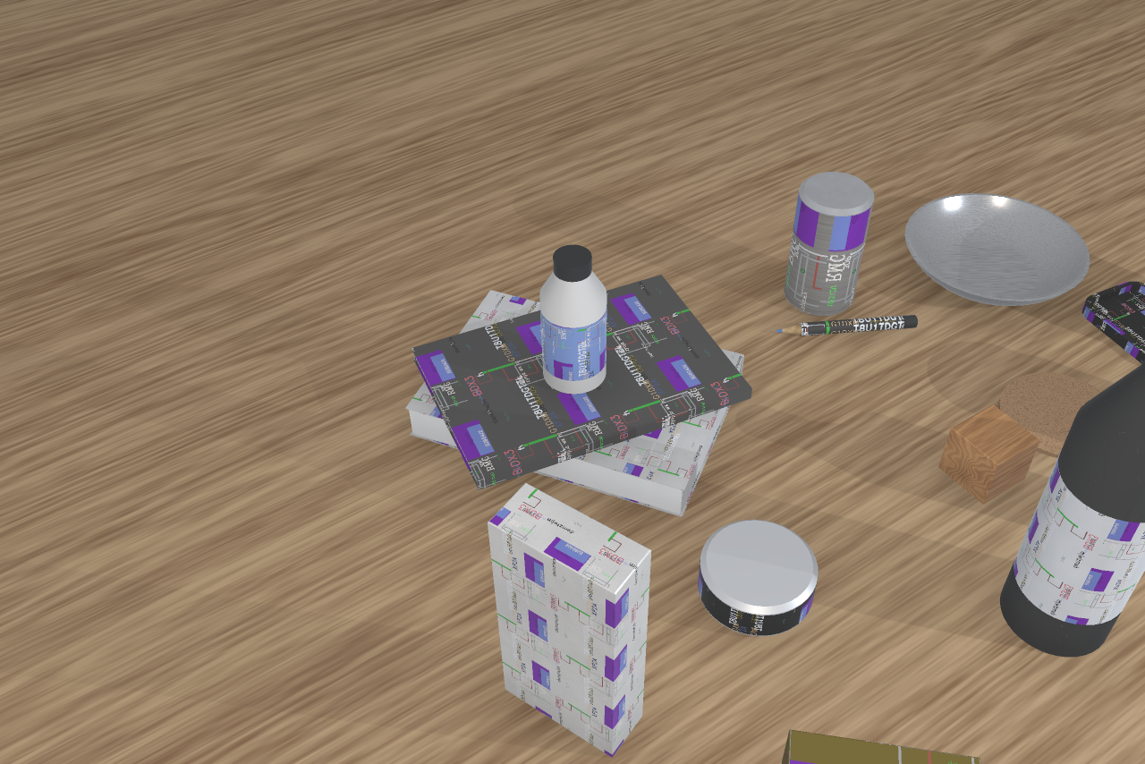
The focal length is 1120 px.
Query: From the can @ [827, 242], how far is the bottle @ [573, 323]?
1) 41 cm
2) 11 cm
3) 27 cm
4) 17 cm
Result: 3)
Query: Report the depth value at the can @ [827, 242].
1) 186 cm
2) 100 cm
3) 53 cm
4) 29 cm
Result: 2)
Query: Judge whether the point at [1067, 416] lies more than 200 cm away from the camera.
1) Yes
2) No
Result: 2)
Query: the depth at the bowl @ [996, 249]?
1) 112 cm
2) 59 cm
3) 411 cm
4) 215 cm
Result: 1)
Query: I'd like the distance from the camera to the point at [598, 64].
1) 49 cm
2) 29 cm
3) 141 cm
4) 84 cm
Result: 3)
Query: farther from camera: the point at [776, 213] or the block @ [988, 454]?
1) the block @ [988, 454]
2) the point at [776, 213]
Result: 2)
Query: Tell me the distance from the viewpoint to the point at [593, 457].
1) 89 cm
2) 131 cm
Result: 1)
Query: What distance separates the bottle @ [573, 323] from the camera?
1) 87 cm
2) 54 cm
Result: 1)
